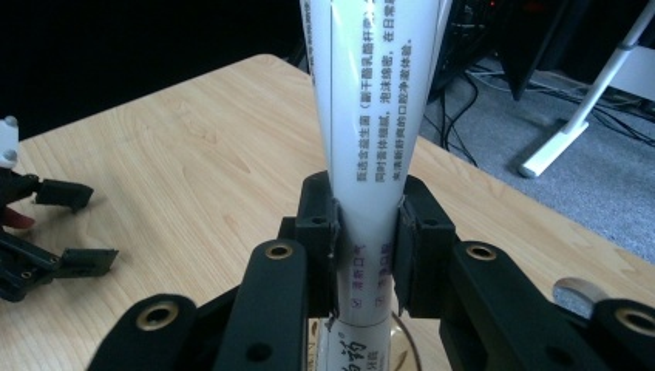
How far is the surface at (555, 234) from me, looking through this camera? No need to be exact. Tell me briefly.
0.32 meters from the camera.

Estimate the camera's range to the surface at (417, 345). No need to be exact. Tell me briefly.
0.25 meters, roughly.

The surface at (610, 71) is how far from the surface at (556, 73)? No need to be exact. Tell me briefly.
The distance is about 0.60 meters.

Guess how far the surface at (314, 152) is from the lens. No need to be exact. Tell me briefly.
Roughly 0.41 meters.

